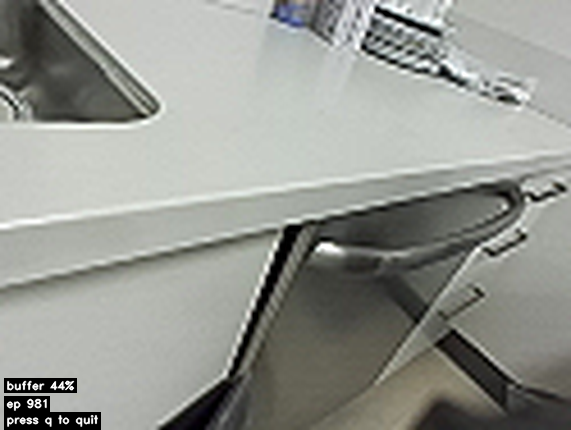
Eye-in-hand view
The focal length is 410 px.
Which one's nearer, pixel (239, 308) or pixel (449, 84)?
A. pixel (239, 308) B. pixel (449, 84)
A
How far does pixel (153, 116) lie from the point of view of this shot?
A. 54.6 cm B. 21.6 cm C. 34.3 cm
C
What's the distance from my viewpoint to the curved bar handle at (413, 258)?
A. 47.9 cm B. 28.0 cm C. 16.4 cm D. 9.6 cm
A
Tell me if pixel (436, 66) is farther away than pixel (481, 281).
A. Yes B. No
B
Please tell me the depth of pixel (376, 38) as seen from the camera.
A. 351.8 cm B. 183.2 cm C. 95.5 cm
C
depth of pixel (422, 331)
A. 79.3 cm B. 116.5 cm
B
